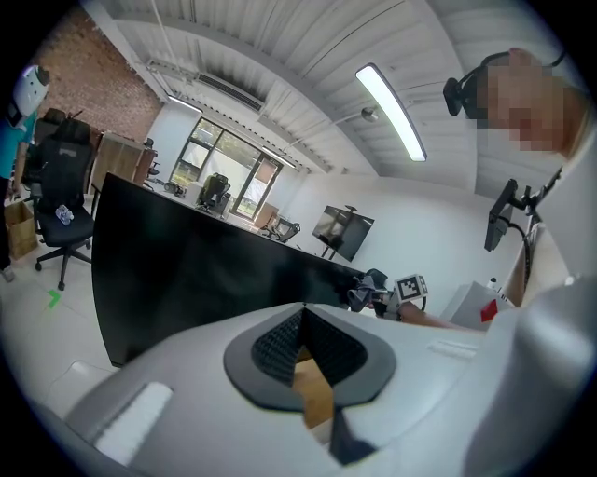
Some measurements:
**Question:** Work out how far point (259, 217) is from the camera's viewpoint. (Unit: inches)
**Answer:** 197.7

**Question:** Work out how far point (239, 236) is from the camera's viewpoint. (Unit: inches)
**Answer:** 7.6

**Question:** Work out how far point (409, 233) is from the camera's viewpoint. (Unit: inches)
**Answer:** 71.1

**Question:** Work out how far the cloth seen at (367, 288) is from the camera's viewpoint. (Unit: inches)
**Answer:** 15.7

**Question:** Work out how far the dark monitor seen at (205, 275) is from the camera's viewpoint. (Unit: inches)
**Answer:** 6.9

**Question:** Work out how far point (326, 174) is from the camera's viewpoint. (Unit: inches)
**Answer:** 155.9

